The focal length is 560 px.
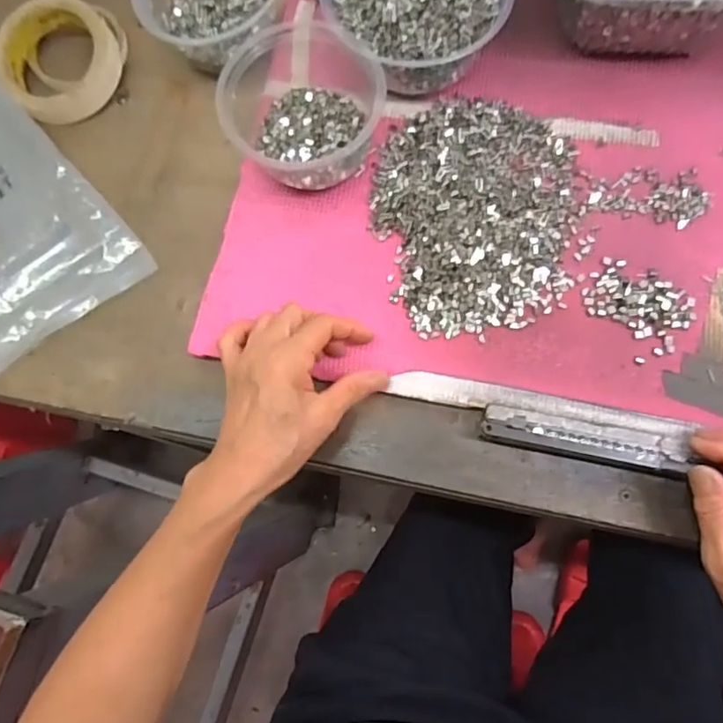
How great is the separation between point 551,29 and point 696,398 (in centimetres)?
31.6

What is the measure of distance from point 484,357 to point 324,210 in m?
0.168

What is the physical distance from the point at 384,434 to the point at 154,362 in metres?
0.183

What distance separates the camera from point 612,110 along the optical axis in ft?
1.463

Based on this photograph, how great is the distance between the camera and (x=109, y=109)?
0.497 m

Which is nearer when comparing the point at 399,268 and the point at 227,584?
the point at 399,268

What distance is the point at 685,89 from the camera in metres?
0.441

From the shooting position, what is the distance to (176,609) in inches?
13.12

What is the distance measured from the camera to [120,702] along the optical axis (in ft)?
1.047

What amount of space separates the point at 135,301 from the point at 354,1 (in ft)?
0.905

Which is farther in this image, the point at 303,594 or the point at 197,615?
the point at 303,594

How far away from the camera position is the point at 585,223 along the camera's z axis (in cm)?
41.5

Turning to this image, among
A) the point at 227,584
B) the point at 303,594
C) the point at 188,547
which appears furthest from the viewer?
the point at 303,594

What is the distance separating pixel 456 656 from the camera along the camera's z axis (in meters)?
0.509

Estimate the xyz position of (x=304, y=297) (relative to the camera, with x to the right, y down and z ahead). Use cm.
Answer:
(-4.2, -4.7, 42.8)

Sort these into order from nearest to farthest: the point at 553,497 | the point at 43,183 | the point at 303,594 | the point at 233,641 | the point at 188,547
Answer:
the point at 188,547
the point at 553,497
the point at 43,183
the point at 233,641
the point at 303,594

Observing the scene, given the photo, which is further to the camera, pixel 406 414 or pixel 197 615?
pixel 406 414

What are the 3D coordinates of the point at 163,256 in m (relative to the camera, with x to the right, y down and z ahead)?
(-0.153, -0.081, 0.452)

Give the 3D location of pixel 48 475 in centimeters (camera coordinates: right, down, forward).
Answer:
(-48.9, 18.1, 90.3)

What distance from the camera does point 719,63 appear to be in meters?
0.441

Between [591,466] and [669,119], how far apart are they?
280mm

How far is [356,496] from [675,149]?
0.797 m

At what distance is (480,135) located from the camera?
1.445 feet
